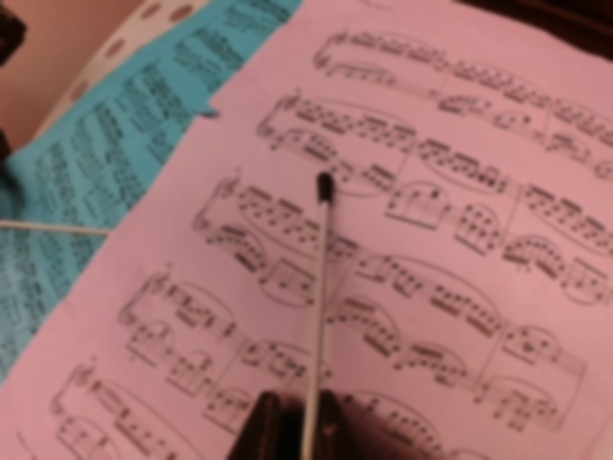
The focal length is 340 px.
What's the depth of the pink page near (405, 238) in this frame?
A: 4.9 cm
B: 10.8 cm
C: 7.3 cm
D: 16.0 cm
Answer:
B: 10.8 cm
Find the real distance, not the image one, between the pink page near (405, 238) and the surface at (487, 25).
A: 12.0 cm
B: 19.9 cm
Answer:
A: 12.0 cm
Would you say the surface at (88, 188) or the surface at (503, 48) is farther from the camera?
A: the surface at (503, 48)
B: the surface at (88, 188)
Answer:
B: the surface at (88, 188)
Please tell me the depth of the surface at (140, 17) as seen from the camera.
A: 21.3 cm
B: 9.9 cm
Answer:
A: 21.3 cm
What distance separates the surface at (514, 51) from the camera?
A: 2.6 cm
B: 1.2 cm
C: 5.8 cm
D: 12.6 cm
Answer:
D: 12.6 cm
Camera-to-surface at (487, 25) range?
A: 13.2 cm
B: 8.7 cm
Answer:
A: 13.2 cm
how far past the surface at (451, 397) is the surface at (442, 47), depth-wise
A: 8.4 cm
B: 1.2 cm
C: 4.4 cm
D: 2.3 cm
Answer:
C: 4.4 cm
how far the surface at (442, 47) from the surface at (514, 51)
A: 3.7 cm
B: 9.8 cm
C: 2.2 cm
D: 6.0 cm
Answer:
A: 3.7 cm
